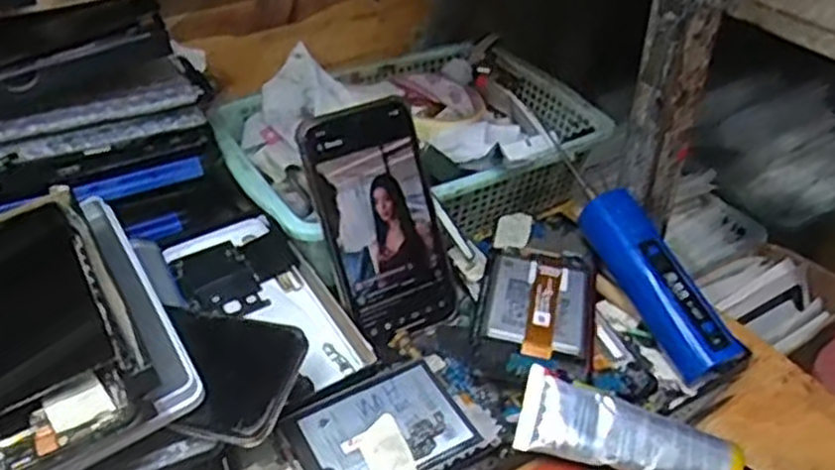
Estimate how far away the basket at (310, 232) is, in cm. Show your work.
Opposite edges: (211, 110), (613, 128)
Real size ≈ 30.0 cm
Apparent size = sqrt((613 - 211)^2 + (128 - 110)^2) = 402 px
Focal length ≈ 770 px
Depth = focal length * real size / apparent size = 770 * 30.0 / 402 = 57.5 cm
